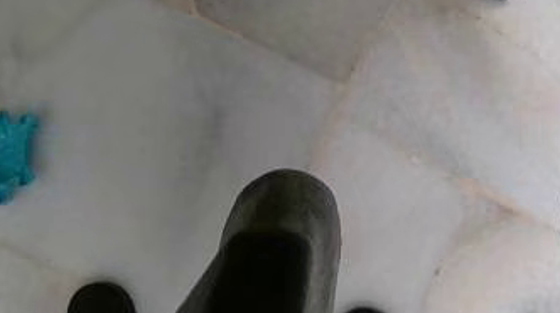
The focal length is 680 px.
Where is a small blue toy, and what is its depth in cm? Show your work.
Pixel: (4, 143)
Opposite edges: (2, 111), (2, 204)
Size in the image = 204 - 111 = 93 px
Actual size ≈ 9.0 cm
Depth = focal length * actual size / size in the image = 680 * 9.0 / 93 = 65.8 cm
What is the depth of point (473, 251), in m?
0.637
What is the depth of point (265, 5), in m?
0.674
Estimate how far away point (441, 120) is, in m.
0.653
